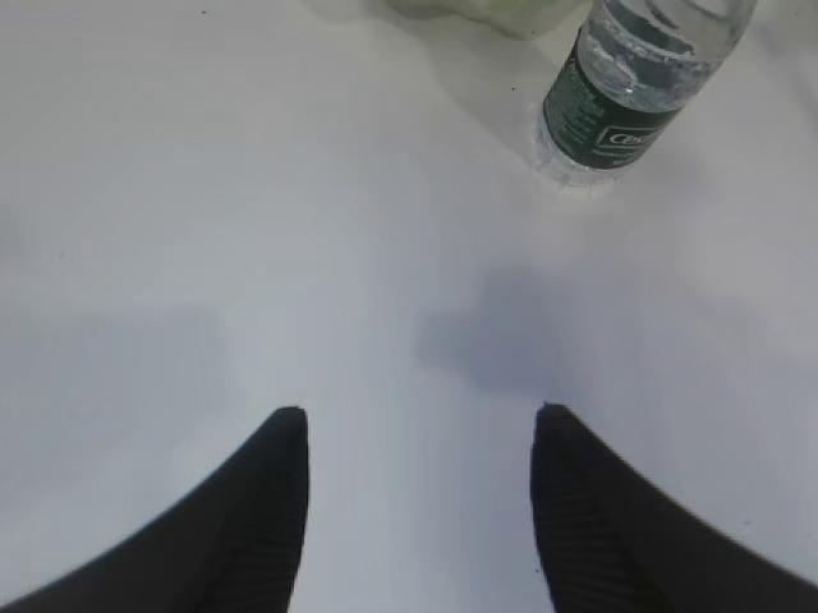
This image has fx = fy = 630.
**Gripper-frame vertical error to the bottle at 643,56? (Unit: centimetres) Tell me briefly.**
A correction of 6.8 centimetres up.

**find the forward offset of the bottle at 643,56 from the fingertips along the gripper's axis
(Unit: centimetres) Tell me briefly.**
It's 17.2 centimetres.

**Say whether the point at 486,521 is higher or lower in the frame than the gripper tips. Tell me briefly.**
In the frame, the point at 486,521 appears lower than the gripper tips.

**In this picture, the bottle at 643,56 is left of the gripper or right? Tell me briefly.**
Should be right.

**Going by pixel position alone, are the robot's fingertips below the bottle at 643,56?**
Yes.

